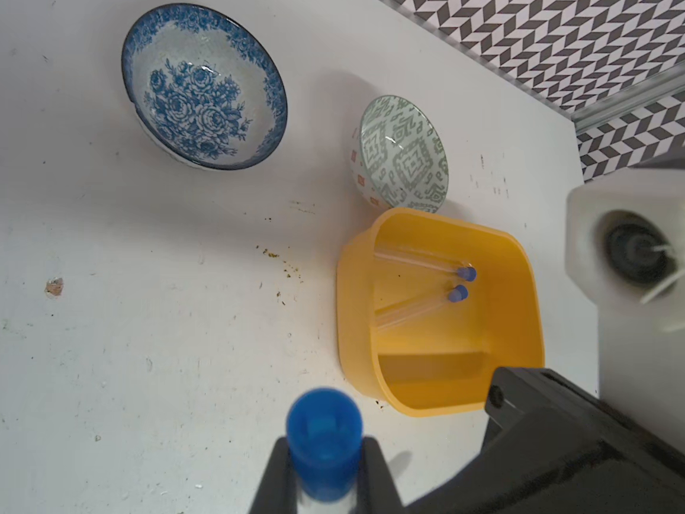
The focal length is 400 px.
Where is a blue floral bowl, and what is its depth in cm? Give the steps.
Pixel: (204, 86)
Edges: (140, 118), (268, 54)
Apparent size = √((268 - 140)² + (118 - 54)²) = 143 px
Actual size ≈ 10.9 cm
Depth = focal length × actual size / apparent size = 400 × 10.9 / 143 = 30.5 cm
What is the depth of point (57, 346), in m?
0.253
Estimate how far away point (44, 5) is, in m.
0.296
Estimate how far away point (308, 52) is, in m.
0.440
